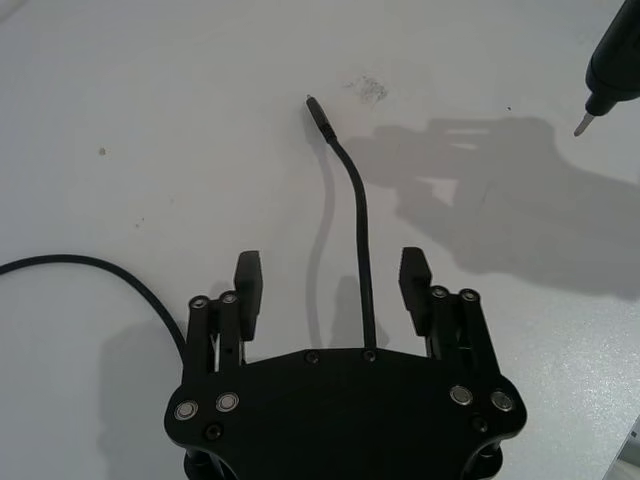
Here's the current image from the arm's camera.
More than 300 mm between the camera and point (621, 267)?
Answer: No.
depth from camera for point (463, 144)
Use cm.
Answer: Roughly 24.3 cm from the viewpoint.
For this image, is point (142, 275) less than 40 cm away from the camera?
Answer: Yes.
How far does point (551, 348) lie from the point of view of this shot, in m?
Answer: Looks like 0.196 m.
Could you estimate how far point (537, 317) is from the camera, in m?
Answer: About 0.202 m.
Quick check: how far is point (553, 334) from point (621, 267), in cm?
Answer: It comes to 5.8 cm.
